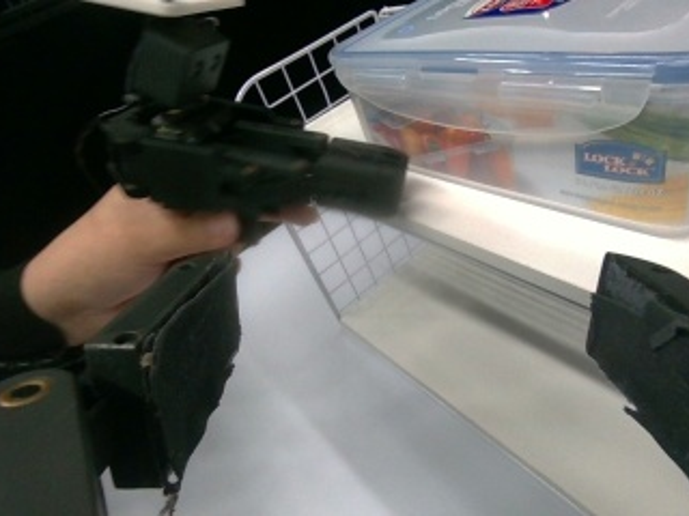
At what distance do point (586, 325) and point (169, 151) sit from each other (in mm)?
329

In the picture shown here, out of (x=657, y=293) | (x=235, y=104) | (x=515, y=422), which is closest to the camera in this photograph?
(x=657, y=293)

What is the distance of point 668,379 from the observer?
72mm

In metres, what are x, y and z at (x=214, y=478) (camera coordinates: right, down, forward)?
(-0.107, 0.182, 0.390)

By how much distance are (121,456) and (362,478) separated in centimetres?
31.0

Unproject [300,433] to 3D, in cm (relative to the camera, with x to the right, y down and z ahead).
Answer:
(-3.6, 14.7, 39.4)

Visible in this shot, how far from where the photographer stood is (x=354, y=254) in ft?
1.817

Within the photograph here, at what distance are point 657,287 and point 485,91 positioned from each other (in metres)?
0.135

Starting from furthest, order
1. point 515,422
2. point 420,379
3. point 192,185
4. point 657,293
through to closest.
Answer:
point 420,379, point 515,422, point 192,185, point 657,293

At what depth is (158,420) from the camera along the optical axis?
0.225 ft

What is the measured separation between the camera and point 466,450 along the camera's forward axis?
334 mm

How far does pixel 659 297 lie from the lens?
0.243ft

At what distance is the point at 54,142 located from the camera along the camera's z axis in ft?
1.990

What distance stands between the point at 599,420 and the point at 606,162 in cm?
21.1

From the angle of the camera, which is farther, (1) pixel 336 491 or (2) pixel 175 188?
(1) pixel 336 491

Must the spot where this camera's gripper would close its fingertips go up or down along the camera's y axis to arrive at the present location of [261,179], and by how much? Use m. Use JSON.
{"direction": "up", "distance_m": 0.039}

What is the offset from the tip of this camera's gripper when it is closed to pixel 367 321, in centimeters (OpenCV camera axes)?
(0.8, 5.5, 34.1)

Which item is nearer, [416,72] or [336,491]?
[416,72]

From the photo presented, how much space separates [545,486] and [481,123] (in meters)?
0.240

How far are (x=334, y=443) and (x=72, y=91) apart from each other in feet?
1.739

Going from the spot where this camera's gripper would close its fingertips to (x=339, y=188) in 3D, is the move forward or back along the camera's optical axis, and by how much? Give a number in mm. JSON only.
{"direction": "forward", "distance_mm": 105}

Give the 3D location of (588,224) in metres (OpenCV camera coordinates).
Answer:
(0.101, -0.014, 0.187)

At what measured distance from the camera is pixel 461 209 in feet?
0.728

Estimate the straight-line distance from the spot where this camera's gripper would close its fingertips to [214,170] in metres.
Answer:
0.113

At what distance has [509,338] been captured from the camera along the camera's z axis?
0.379 m

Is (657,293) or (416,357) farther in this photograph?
(416,357)

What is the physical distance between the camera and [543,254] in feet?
0.593
